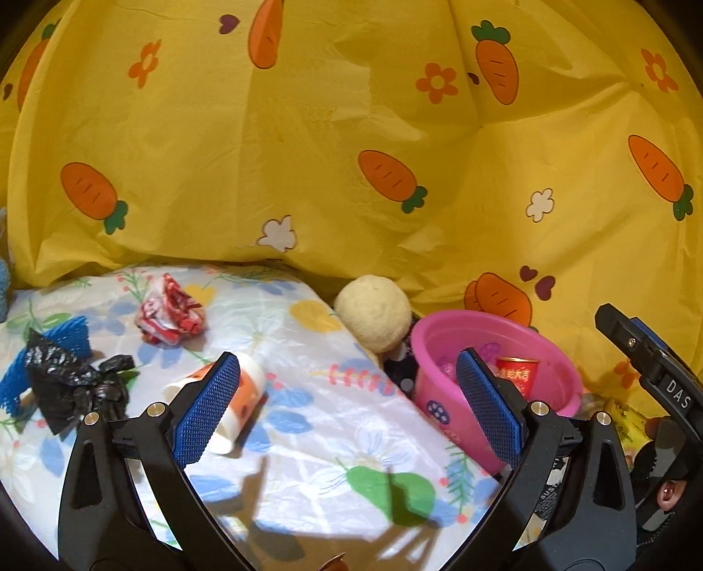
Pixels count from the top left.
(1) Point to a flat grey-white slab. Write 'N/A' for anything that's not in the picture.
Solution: N/A
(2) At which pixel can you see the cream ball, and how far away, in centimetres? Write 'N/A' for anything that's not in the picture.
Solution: (372, 312), 44 centimeters
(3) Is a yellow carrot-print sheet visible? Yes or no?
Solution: yes
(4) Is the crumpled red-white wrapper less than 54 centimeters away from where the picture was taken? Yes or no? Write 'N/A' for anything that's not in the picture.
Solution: yes
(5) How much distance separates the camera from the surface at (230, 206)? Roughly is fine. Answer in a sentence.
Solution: The distance between the lens and the surface at (230, 206) is 34 centimeters.
